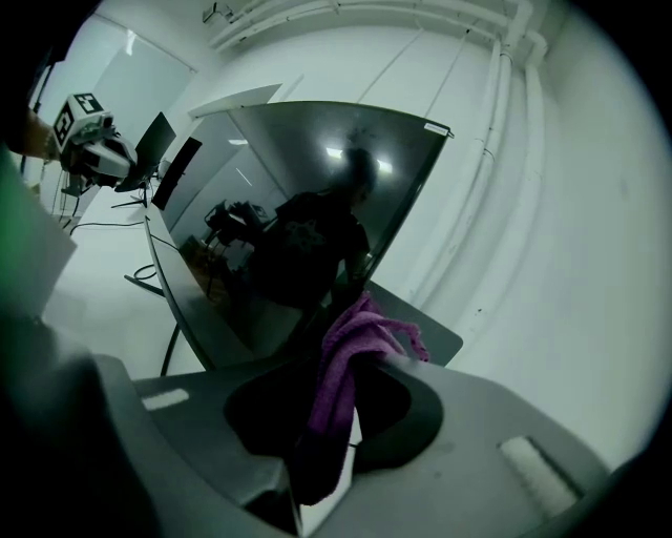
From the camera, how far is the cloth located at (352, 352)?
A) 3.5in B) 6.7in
A
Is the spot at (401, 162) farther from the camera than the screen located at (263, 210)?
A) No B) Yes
A
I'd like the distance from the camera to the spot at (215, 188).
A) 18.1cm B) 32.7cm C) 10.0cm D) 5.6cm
A
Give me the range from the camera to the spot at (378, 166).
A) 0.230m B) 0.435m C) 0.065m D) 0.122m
D
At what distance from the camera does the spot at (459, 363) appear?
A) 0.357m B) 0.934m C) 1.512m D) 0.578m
A
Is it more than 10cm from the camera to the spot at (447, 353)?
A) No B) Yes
B
